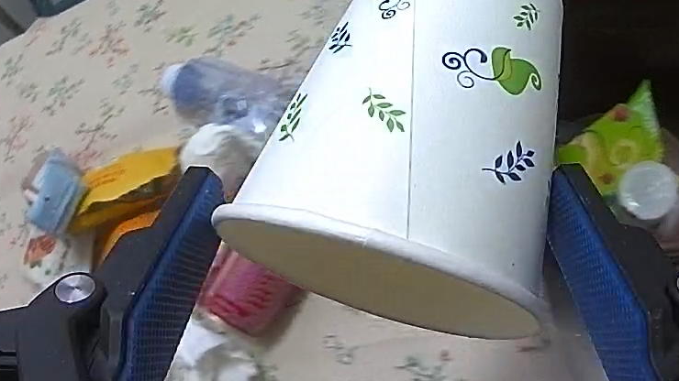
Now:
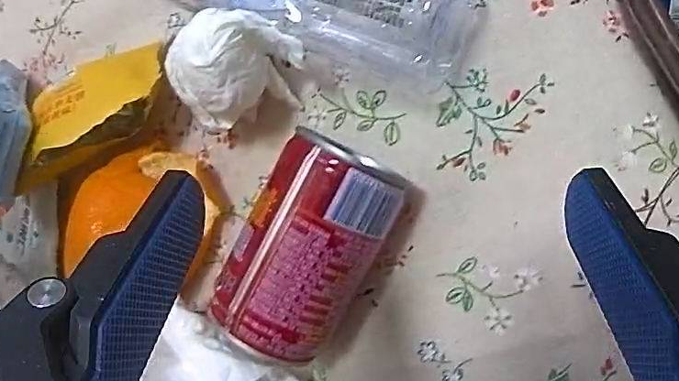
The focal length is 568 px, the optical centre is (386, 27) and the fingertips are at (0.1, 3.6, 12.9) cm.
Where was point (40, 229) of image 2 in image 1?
[76, 262]
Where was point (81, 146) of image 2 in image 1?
[119, 203]
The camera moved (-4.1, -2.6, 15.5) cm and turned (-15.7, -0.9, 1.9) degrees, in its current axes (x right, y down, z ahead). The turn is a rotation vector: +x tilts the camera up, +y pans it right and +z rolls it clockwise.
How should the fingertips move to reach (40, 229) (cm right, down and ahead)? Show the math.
Same point in image 1: (76, 262)
Lens distortion: too large to triangulate
Depth by eye ≈ 26.2 cm
Right of the camera ≈ -19.5 cm
Down from the camera ≈ 11.4 cm
Offset = (right, down, depth) − fingertips = (-19.5, 11.4, 26.2) − (0.1, 3.6, 12.9) = (-19.6, 7.8, 13.3) cm
If I closed now, would that point be between the fingertips? no
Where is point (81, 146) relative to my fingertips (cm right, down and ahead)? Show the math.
Same point in image 1: (119, 203)
Lens distortion: too large to triangulate
Depth by eye ≈ 23.7 cm
Right of the camera ≈ -14.5 cm
Down from the camera ≈ 5.6 cm
Offset = (right, down, depth) − fingertips = (-14.5, 5.6, 23.7) − (0.1, 3.6, 12.9) = (-14.6, 2.0, 10.8) cm
If I closed now, would that point be between the fingertips? no
